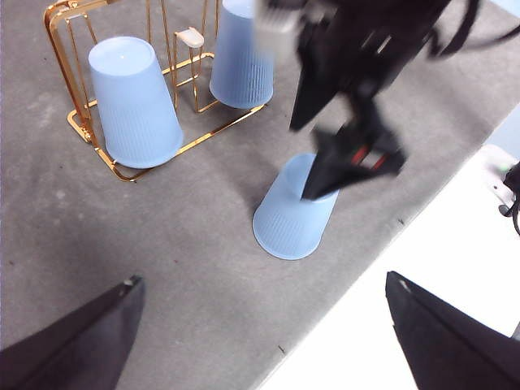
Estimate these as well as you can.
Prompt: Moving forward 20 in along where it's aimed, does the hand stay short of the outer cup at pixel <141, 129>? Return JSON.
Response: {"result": false}

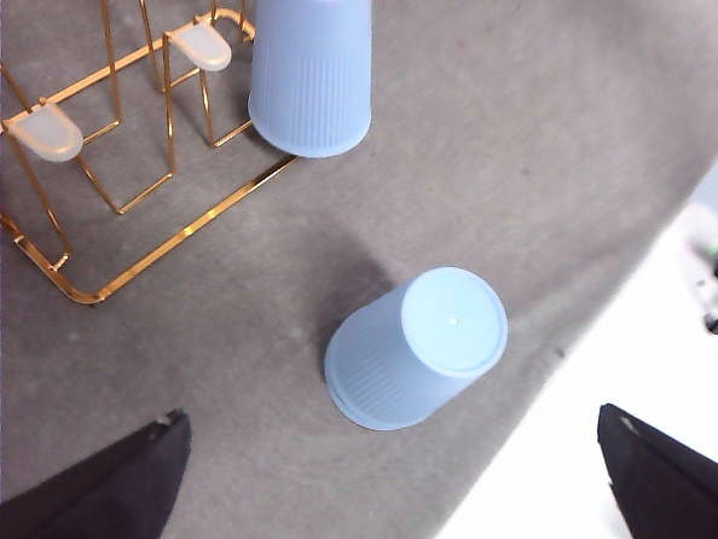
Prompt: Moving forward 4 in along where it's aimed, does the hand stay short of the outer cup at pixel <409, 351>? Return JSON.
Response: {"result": true}

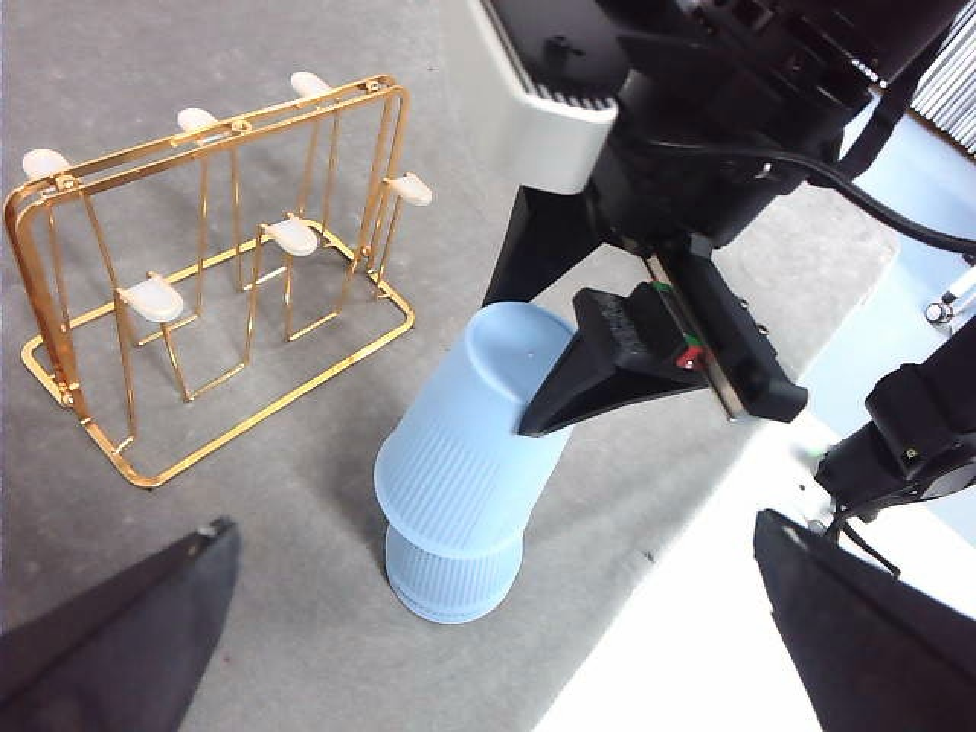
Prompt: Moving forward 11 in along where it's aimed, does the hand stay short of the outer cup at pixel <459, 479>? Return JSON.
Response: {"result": false}

